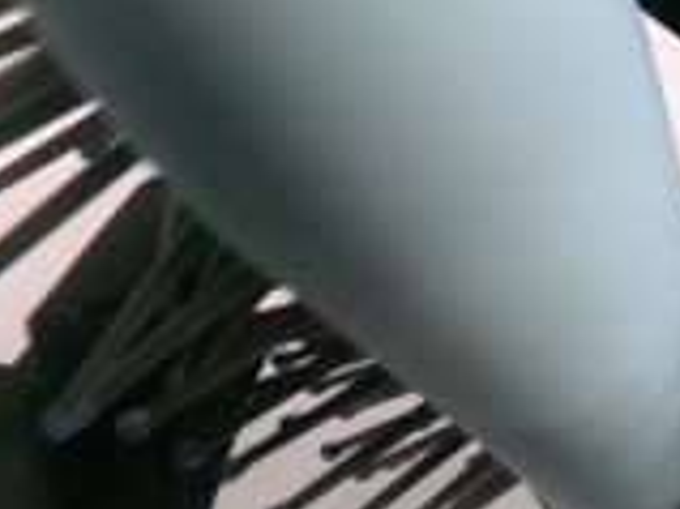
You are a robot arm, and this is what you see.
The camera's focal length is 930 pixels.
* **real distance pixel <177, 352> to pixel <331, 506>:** 139 mm.
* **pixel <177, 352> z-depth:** 86 mm.
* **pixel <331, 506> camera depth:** 215 mm.
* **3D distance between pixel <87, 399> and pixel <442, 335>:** 30 mm.
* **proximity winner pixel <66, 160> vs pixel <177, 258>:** Pixel <177, 258>.
